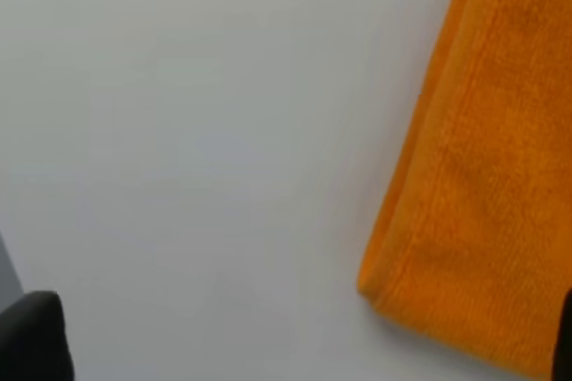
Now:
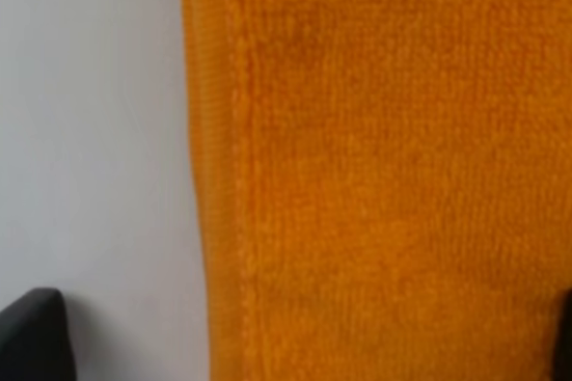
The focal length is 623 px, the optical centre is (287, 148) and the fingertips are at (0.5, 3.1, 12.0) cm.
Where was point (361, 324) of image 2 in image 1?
[497, 204]
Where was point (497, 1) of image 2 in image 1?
out of view
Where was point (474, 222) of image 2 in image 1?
out of view
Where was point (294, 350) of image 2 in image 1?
[452, 203]
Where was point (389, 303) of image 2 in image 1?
[522, 198]
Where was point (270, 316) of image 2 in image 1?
[445, 176]
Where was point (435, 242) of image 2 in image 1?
[565, 174]
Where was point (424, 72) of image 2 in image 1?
out of view
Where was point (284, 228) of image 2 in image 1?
[475, 124]
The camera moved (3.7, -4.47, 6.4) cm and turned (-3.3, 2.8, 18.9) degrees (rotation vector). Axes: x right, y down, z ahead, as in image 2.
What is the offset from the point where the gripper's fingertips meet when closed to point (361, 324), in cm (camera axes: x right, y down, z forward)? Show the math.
Same point in image 1: (497, 204)
Lens distortion: small
With the camera's turn undone = (497, 204) rotated by (3.3, -2.8, -18.9) degrees = (465, 103)
Disparity in y = 103 − 324 = -221 px
Pixels from centre = 103 − 148 = -45 px
Depth = (focal length × move down − pixels from centre × move ahead) ÷ disparity = (623 × (-4.47) − (-45) × 6.4) ÷ (-221) = (-2784.81 − (-288)) ÷ (-221) = -2496.81 ÷ (-221) = 11.3 cm
Right of the camera = (x − centre x) × depth ÷ focal length = (361 − 287) × 11.3 ÷ 623 = 1.3 cm
Down from the camera = (y − centre y) × depth ÷ focal length = (324 − 148) × 11.3 ÷ 623 = 3.2 cm
Offset = (right, down, depth) − fingertips = (1.3, 3.2, 11.3) − (0.5, 3.1, 12.0) = (0.8, 0.1, -0.7) cm
Would closing now pinch that exact spot? yes
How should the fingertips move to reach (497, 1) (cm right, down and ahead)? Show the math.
Same point in image 1: out of view, so can't triangulate
Estimated depth ≈ 10.1 cm
Right of the camera = (x − centre x) × depth ÷ focal length = (497 − 287) × 10.1 ÷ 623 = 3.4 cm
Down from the camera = (y − centre y) × depth ÷ focal length = (1 − 148) × 10.1 ÷ 623 = -2.4 cm
Offset = (right, down, depth) − fingertips = (3.4, -2.4, 10.1) − (0.5, 3.1, 12.0) = (2.9, -5.5, -1.9) cm
Would closing now pinch that exact spot? no
